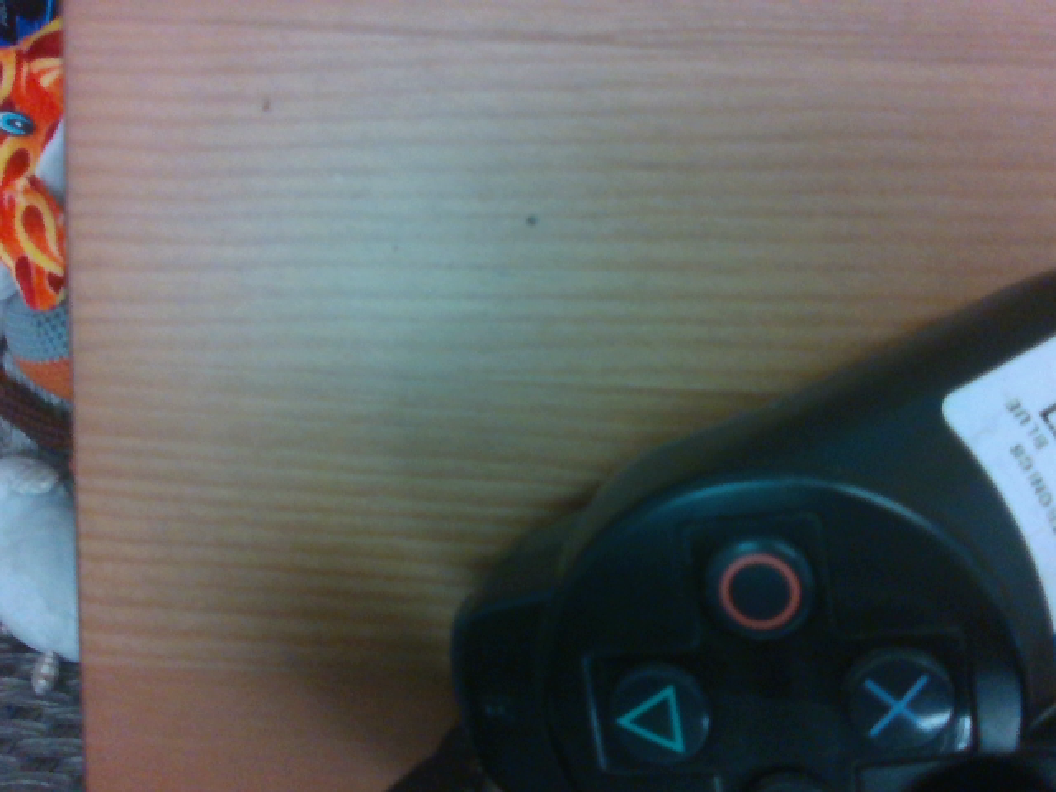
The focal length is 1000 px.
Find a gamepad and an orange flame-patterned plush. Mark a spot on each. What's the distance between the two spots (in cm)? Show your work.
Gamepad: pixel (804, 601), depth ≈ 9.0 cm
Orange flame-patterned plush: pixel (30, 65), depth ≈ 47.4 cm
Difference in the image plane ≈ 31.2 cm
Depth difference = 47.4 - 9.0 = 38.4 cm
Distance = sqrt(difference in the image plane^2 + depth difference^2) = sqrt(31.2^2 + 38.4^2) = 49.5 cm
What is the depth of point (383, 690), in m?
0.139
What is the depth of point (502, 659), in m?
0.099
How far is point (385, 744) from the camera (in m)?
0.140
